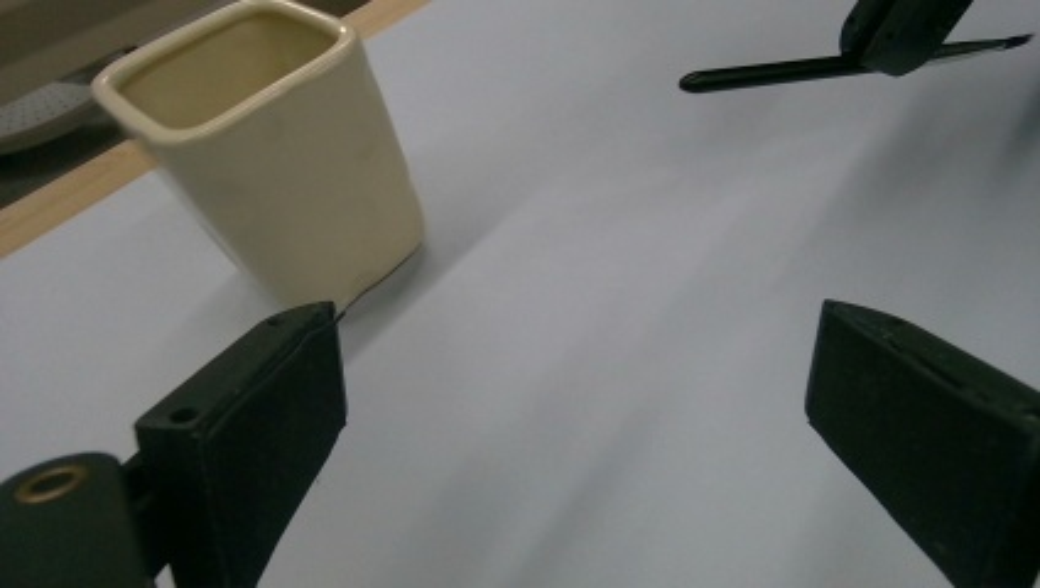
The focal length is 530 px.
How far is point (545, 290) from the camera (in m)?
0.24
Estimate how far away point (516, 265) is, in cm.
25.6
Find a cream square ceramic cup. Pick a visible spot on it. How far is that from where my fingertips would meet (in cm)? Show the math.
Where the fingertips would meet: at (569, 324), depth ≈ 11.2 cm
Cream square ceramic cup: at (283, 126), depth ≈ 17.7 cm
Ahead = object depth - fingertip depth = 17.7 - 11.2 = 6.5 cm
Right of the fingertips ≈ -8.9 cm
Down from the fingertips ≈ -6.3 cm
Distance = √(ahead² + right² + down²) = √(6.5² + (-8.9)² + (-6.3)²) = 12.7 cm
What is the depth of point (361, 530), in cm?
18.9
